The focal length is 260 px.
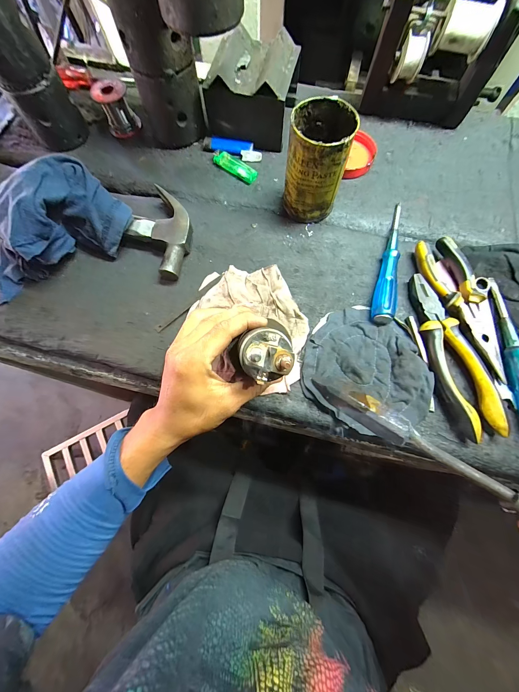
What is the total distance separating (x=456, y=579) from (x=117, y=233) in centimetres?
154.8

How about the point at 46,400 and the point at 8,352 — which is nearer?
the point at 8,352

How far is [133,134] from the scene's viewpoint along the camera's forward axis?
1.477 feet

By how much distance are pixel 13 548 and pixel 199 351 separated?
0.792 ft

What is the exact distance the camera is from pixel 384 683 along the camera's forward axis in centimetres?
35.5

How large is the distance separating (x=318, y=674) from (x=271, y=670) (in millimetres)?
54

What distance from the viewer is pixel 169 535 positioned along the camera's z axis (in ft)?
1.388

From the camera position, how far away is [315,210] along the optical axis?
36.5cm

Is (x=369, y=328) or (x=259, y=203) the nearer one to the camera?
(x=369, y=328)

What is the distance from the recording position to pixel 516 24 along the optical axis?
32.0cm

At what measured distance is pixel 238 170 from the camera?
406 millimetres

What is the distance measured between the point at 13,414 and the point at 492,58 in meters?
1.728

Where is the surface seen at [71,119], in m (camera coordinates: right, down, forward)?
(-0.299, -0.360, 0.413)

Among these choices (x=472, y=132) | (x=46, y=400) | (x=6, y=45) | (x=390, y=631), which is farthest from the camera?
(x=46, y=400)

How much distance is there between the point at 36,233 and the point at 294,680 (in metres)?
0.548

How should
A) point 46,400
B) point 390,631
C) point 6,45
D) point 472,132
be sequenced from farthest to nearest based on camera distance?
point 46,400 → point 472,132 → point 390,631 → point 6,45

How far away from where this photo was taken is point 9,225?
316 millimetres

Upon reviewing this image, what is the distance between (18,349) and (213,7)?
1.509ft

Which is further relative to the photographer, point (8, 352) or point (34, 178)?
point (8, 352)

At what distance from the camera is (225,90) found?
0.365 m

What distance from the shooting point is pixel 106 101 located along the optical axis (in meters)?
0.399

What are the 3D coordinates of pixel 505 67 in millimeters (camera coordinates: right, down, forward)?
(679, -768, 717)

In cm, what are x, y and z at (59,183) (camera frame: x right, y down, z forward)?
(-25.2, -20.5, 32.7)
